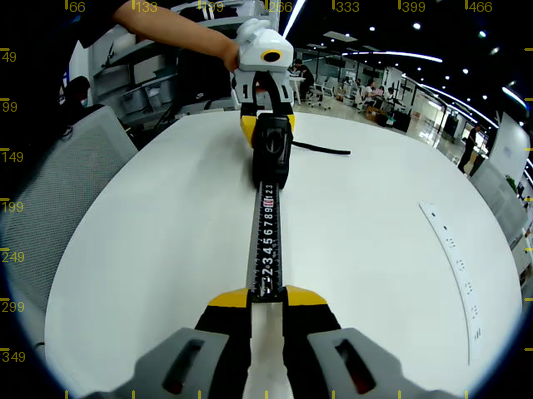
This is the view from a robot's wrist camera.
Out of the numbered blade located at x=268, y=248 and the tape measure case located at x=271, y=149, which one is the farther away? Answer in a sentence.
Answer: Of the numbered blade located at x=268, y=248 and the tape measure case located at x=271, y=149, the one with the larger depth is the tape measure case.
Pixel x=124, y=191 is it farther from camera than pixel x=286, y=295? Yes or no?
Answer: Yes
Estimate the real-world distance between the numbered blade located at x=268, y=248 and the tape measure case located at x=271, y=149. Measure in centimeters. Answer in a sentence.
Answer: The actual distance between the numbered blade located at x=268, y=248 and the tape measure case located at x=271, y=149 is close to 11 cm.
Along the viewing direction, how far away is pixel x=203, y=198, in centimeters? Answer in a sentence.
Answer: Seen from the camera, pixel x=203, y=198 lies at a depth of 21 cm.
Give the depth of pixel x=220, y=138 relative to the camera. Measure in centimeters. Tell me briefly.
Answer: From the lens, pixel x=220, y=138 is about 34 cm away.
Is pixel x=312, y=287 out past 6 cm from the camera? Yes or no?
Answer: Yes
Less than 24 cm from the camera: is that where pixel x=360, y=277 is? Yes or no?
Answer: Yes
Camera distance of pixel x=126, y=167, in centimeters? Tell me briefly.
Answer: Looking through the camera, pixel x=126, y=167 is about 27 cm away.
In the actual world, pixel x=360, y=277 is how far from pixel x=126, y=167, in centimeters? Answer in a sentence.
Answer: The real-world distance between pixel x=360, y=277 and pixel x=126, y=167 is approximately 44 cm.
